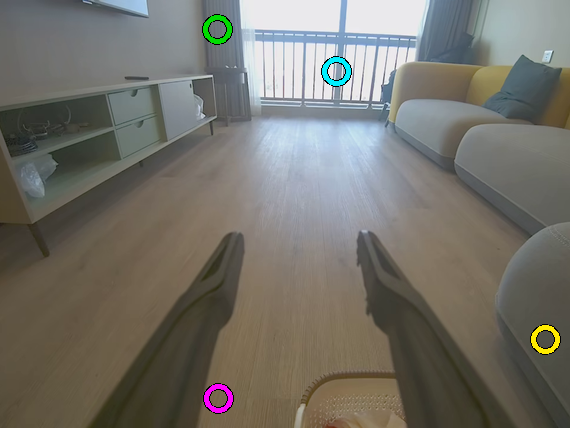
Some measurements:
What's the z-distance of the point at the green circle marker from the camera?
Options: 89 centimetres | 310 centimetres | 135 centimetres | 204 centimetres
310 centimetres
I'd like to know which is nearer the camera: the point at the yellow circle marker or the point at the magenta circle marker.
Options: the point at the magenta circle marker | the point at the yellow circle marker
the point at the yellow circle marker
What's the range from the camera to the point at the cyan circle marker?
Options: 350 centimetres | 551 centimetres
350 centimetres
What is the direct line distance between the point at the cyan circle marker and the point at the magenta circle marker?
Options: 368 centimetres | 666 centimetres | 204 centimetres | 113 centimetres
368 centimetres
